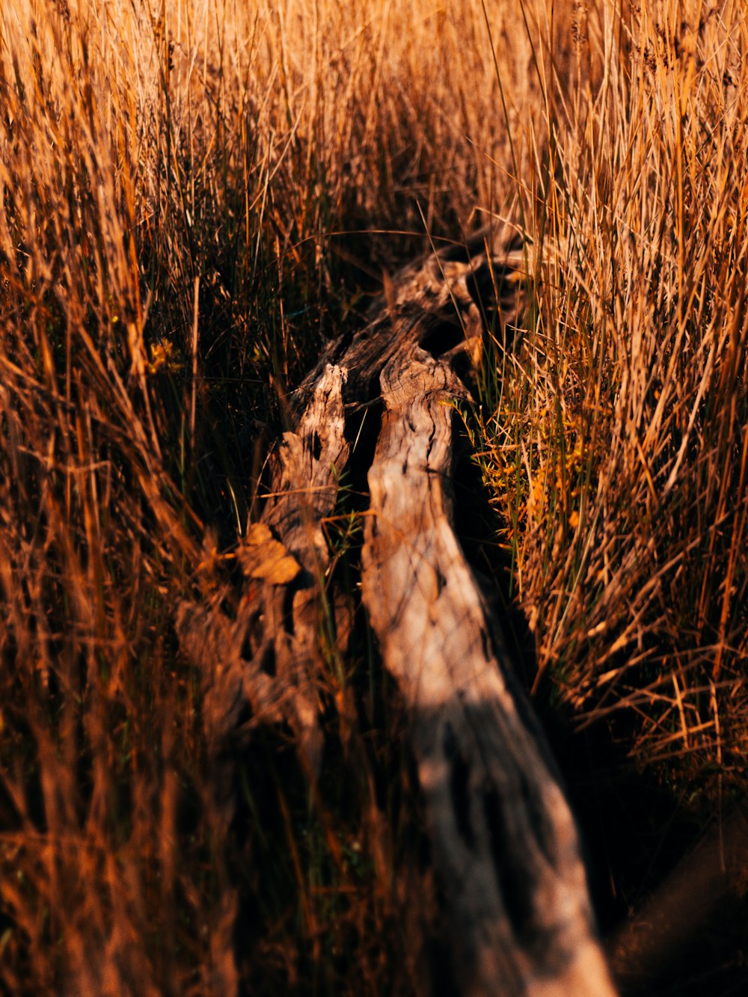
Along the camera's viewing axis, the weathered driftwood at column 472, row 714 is 1.53 m out.
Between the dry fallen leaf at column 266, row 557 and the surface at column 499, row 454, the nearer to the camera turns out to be the dry fallen leaf at column 266, row 557.
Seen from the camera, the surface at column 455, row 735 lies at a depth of 1.52 m.
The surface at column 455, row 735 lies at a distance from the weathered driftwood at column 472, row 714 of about 0.04 m.
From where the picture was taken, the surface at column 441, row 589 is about 1.70 m away.
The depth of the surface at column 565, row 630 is 1.75 m.
